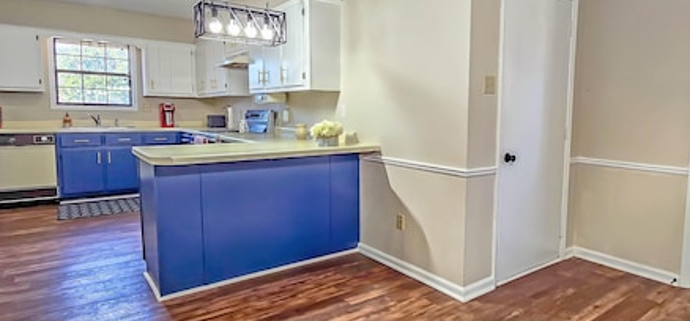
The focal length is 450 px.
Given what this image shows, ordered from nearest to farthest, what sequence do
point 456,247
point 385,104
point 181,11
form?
point 456,247 → point 385,104 → point 181,11

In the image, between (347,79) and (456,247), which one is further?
(347,79)

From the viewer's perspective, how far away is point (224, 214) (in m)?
3.00

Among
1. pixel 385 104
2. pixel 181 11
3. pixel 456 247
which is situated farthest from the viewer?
pixel 181 11

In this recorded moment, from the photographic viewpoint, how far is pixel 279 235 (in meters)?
3.24

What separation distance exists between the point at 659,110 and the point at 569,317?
1548 mm

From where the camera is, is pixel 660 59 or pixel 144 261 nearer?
pixel 660 59

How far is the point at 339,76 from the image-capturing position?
375cm

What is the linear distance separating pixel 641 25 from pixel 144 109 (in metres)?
6.05

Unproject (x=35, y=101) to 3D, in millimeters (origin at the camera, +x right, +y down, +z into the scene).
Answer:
(-3695, -719, 5900)

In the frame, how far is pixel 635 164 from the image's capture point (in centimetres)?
294

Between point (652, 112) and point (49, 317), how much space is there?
389 cm

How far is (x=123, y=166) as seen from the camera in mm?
5849

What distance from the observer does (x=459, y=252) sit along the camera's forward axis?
272cm

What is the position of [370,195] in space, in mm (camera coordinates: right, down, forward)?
(218, 278, 3501)

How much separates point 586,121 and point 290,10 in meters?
2.54

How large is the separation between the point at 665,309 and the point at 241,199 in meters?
2.70

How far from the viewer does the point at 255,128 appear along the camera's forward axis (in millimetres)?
5318

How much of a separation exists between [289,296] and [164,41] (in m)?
4.83

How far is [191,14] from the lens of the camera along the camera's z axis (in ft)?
20.6

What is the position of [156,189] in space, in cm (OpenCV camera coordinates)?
(-108, 17, 277)

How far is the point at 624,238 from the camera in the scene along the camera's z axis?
305cm

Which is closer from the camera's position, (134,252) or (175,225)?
(175,225)
